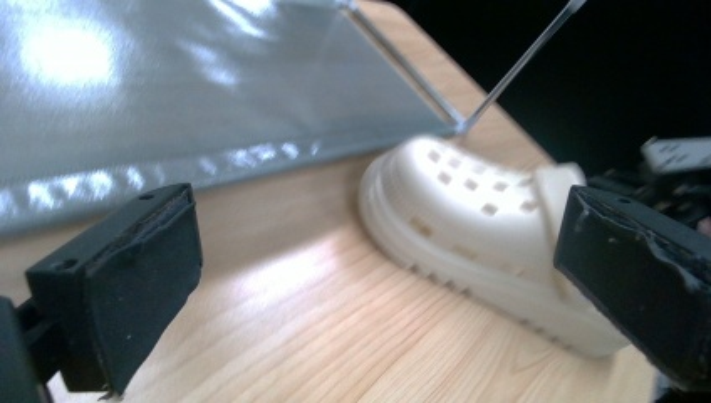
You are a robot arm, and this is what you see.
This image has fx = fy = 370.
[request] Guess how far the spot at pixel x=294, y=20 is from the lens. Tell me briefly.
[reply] I'd say 0.412 m.
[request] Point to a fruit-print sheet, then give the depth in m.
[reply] I can't spot any fruit-print sheet.
